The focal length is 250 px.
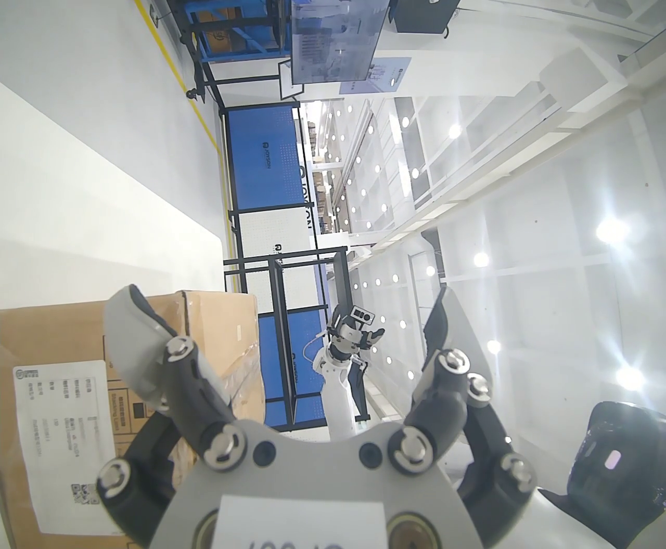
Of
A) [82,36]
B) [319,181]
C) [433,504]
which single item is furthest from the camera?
[319,181]

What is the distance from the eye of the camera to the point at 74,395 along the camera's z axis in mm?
162

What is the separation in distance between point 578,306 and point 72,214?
17.776ft

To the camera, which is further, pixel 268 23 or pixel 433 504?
pixel 268 23

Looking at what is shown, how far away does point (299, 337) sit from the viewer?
3.160m

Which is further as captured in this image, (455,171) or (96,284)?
(455,171)

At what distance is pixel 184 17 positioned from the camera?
2.066 meters

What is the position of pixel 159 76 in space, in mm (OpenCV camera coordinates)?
(-1218, -1558, 1795)

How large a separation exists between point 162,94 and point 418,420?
8.472ft

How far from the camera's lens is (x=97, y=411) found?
0.163m

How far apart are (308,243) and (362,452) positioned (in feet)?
10.392

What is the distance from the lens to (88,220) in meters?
0.286

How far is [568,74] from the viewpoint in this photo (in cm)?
284.0

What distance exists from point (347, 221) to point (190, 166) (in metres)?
4.994

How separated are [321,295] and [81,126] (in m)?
2.603

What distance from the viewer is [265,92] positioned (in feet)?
10.157

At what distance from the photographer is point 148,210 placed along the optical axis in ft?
1.376

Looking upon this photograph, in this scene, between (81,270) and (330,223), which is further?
(330,223)

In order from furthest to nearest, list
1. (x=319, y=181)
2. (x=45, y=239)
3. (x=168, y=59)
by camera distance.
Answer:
(x=319, y=181) → (x=168, y=59) → (x=45, y=239)

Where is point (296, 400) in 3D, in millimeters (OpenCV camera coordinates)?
(-123, 671, 1371)

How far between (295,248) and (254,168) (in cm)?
120.5

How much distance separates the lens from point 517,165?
4.132 m

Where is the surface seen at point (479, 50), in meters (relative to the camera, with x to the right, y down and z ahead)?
(1.920, -2.715, 2.720)
